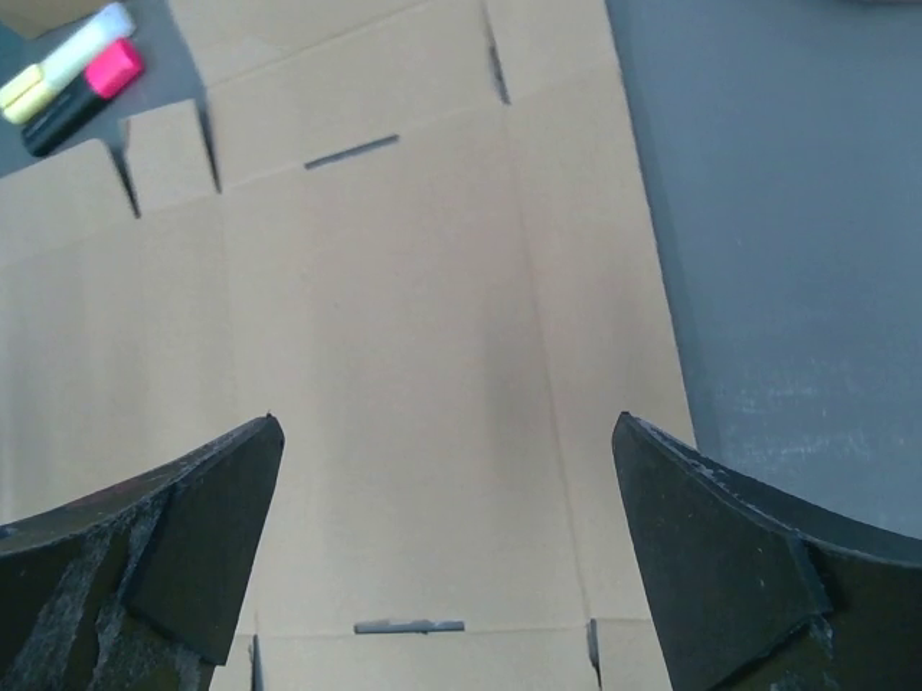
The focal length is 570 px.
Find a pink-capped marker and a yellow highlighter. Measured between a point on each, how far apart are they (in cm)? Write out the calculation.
Pink-capped marker: pixel (117, 65), depth: about 36.7 cm
Yellow highlighter: pixel (39, 82), depth: about 38.9 cm
Offset across the image: about 6.7 cm
Depth offset = 38.9 - 36.7 = 2.2 cm
Distance = sqrt(offset across the image^2 + depth offset^2) = sqrt(6.7^2 + 2.2^2) = 7.1 cm
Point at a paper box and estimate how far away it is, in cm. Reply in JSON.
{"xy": [414, 274], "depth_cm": 29.7}
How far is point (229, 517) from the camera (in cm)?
11.5
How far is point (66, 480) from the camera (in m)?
0.361
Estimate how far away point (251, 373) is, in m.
0.324
